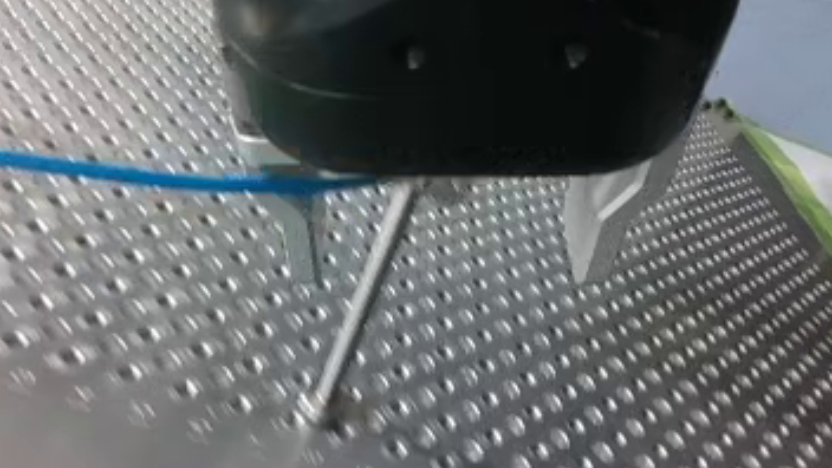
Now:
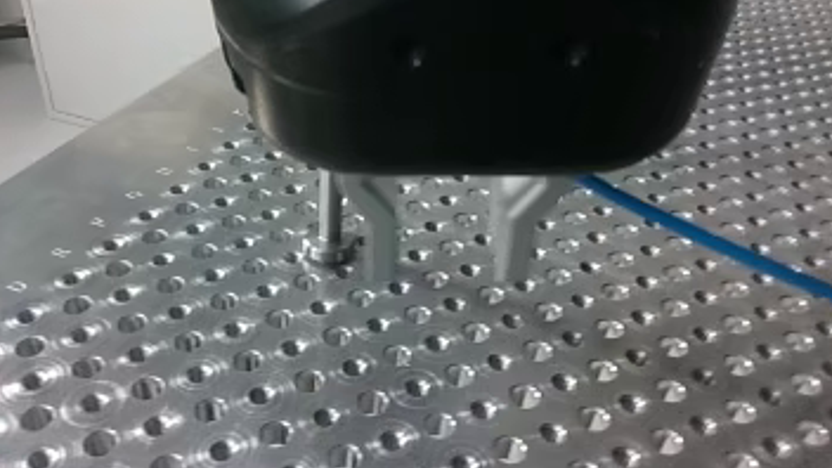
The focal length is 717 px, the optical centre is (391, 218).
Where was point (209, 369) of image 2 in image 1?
out of view
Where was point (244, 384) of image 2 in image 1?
out of view
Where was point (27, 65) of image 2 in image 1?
out of view
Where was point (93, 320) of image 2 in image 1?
out of view
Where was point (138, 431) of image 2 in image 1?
out of view
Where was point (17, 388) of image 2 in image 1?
out of view
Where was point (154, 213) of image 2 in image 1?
out of view
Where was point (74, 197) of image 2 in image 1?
out of view
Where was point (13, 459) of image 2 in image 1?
out of view
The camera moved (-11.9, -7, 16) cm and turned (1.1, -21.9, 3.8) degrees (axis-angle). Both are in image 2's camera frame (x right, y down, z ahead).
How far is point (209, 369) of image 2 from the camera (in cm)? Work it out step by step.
Same point in image 1: out of view, so can't triangulate
Depth ≈ 21.2 cm
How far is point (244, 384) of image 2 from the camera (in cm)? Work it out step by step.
Same point in image 1: out of view, so can't triangulate
Depth ≈ 20.8 cm
